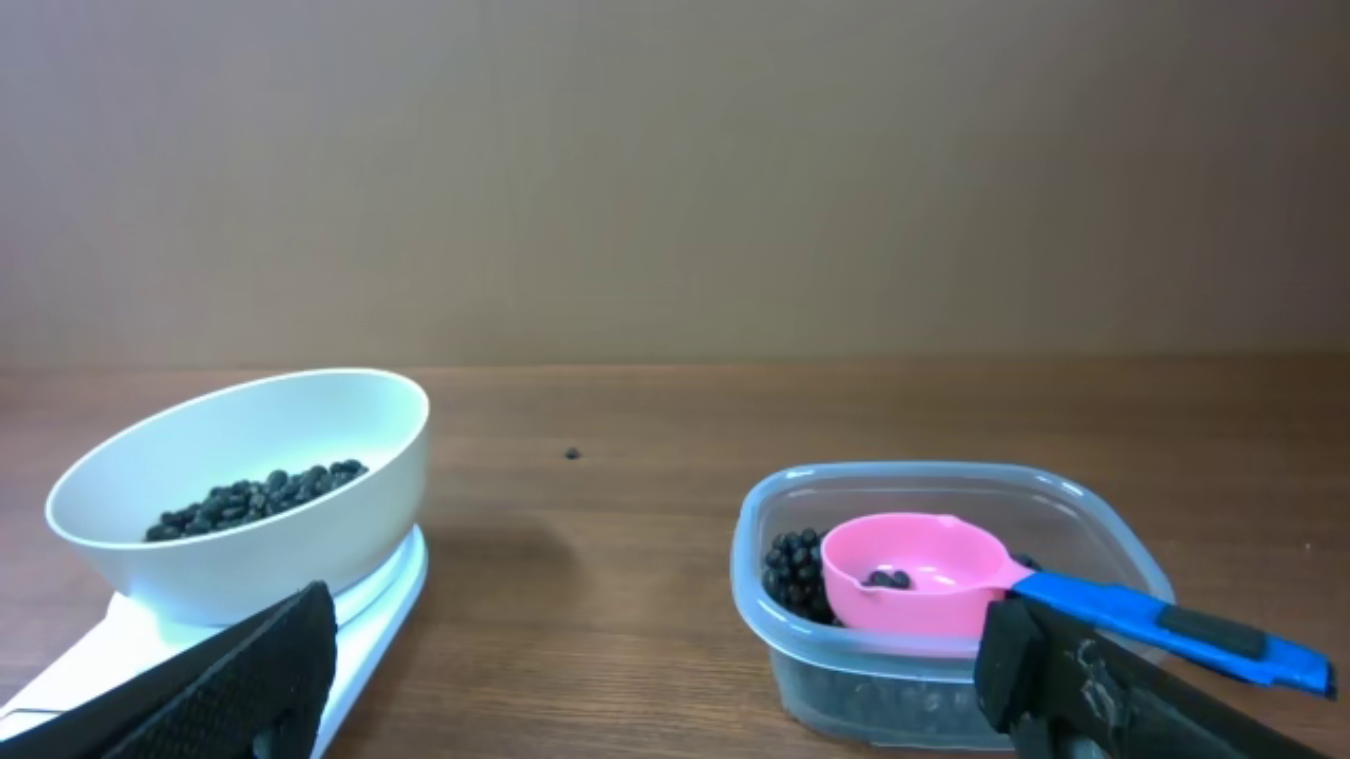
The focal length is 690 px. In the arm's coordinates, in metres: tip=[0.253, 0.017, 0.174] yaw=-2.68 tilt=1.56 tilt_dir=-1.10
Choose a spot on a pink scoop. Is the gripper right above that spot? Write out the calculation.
Pink scoop: pixel (958, 566)
Where the gripper would land: below the picture
Offset right in the picture: about 0.116 m
Offset up in the picture: about 0.163 m
Picture right, in the arm's axes = (cos(yaw), sin(yaw)) = (cos(-2.68), sin(-2.68)) = (-0.895, -0.445)
Picture up, in the arm's axes = (-sin(yaw), cos(yaw)) = (0.445, -0.895)
Move = offset right * picture right + offset up * picture up = 0.116 * (-0.895, -0.445) + 0.163 * (0.445, -0.895) = (-0.031, -0.198) m
Target = tip + move = (0.253, 0.017) + (-0.031, -0.198) = (0.222, -0.181) m
Length of the move = sqrt((-0.031)^2 + (-0.198)^2) = 0.200 m
Lined up (within 0.02 m)? 0.200 >= 0.02, so no
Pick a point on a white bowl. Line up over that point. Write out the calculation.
White bowl: pixel (287, 422)
Where the gripper would land: below the picture
Offset right in the picture: about -0.236 m
Offset up in the picture: about 0.279 m
Picture right, in the arm's axes = (cos(yaw), sin(yaw)) = (cos(-2.68), sin(-2.68)) = (-0.895, -0.445)
Picture up, in the arm's axes = (-sin(yaw), cos(yaw)) = (0.445, -0.895)
Move = offset right * picture right + offset up * picture up = -0.236 * (-0.895, -0.445) + 0.279 * (0.445, -0.895) = (0.335, -0.145) m
Target = tip + move = (0.253, 0.017) + (0.335, -0.145) = (0.588, -0.128) m
Length of the move = sqrt(0.335^2 + (-0.145)^2) = 0.365 m
Lined up already (within 0.02 m)? 0.365 >= 0.02, so no
